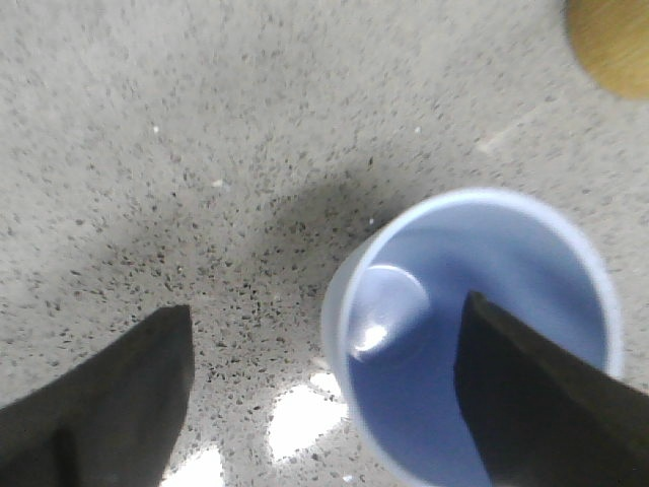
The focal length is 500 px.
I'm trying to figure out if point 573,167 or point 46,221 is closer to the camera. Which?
Point 46,221.

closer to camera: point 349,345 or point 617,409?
Point 617,409.

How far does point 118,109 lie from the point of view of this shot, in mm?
227 mm.

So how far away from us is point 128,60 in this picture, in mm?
231 mm.

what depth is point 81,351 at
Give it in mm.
213 mm.

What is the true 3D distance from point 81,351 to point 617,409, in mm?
206 mm.

